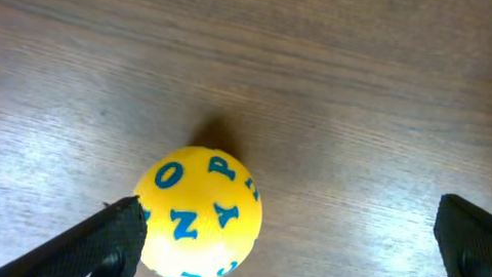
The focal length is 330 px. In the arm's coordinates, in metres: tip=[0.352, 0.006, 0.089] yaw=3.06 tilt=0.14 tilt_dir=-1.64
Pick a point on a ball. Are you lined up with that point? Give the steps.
Ball: at (195, 189)
Going straight down, the gripper lands at: (292, 101)
Offset right in the image ≈ -0.043 m
Offset up in the image ≈ -0.025 m
Image right, in the arm's axes = (cos(yaw), sin(yaw)) = (cos(3.06), sin(3.06)) = (-0.997, 0.082)
Image up, in the arm's axes = (-sin(yaw), cos(yaw)) = (-0.082, -0.997)
Move = offset right × image right + offset up × image up = -0.043 × (-0.997, 0.082) + (-0.025) × (-0.082, -0.997) = (0.045, 0.021) m
New position = tip + move = (0.352, 0.006) + (0.045, 0.021) = (0.397, 0.027) m
Distance to move = √(0.045² + 0.021²) = 0.050 m
Lined up (within 0.02 m)? 0.050 ≥ 0.02, so no
